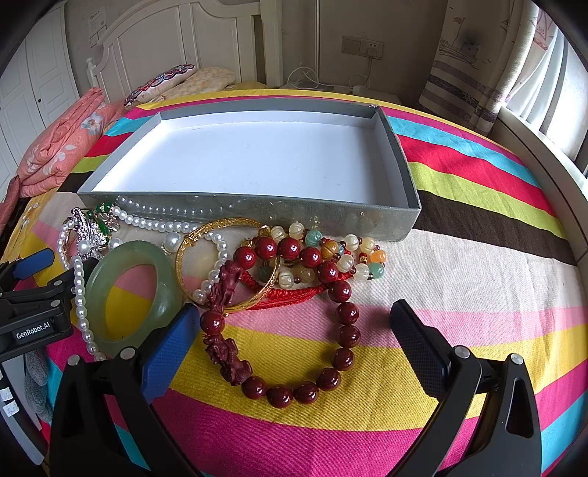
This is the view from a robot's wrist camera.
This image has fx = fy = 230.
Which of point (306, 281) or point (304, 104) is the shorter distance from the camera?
Point (306, 281)
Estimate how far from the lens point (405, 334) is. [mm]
90 millimeters
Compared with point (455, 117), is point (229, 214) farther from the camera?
No
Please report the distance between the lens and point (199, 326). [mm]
103 millimeters
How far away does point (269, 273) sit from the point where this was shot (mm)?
121 millimeters
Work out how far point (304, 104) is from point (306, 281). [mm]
207 millimeters
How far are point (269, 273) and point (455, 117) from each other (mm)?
751 millimeters
